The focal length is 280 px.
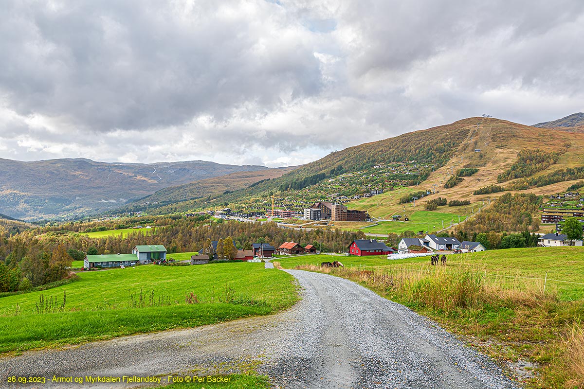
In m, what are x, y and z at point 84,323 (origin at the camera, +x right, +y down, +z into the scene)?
(-8.00, 4.98, 10.86)

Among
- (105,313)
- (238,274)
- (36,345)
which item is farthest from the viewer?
(238,274)

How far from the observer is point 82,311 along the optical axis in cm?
1247

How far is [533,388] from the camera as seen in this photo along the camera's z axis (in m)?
6.23

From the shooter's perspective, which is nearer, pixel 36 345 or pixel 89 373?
pixel 89 373

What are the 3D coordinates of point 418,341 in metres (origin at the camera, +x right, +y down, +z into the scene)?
(4.12, 4.80, 9.16)

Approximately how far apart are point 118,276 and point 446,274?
67626mm

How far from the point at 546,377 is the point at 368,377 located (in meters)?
3.97

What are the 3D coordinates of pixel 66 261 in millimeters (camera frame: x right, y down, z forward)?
(-52080, 15483, 65000)

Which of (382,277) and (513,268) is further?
(513,268)

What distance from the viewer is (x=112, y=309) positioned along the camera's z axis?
13.0 metres

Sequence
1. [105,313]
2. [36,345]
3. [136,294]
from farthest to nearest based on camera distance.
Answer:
1. [136,294]
2. [105,313]
3. [36,345]

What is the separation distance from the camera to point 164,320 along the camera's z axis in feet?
37.8

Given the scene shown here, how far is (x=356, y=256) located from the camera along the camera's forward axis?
258ft

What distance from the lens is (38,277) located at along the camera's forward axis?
59656 millimetres

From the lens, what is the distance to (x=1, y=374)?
7348mm

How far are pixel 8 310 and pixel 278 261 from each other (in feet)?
201

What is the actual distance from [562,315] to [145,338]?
1432 cm

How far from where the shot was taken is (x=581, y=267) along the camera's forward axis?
2636 centimetres

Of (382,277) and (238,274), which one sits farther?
(238,274)

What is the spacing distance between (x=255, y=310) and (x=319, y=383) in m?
7.47

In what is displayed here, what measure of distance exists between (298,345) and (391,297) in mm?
9080

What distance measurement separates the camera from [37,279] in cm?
5934
